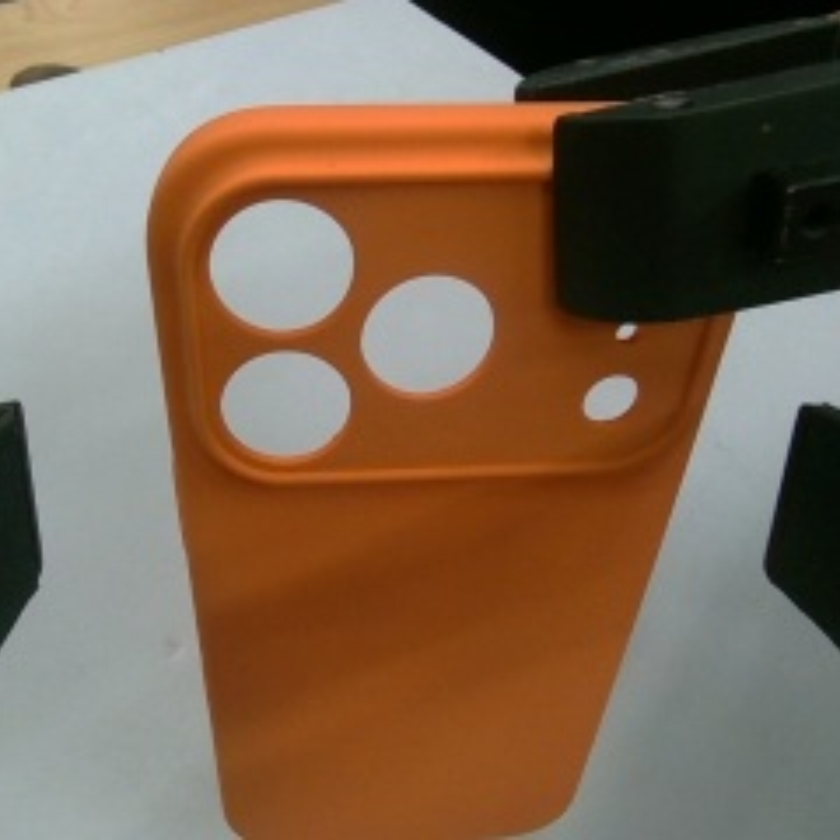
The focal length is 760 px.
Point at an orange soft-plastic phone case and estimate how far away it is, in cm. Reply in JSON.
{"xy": [421, 558], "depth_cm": 10.1}
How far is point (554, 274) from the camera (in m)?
0.079
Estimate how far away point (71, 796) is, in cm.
18.9
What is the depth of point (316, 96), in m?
0.409
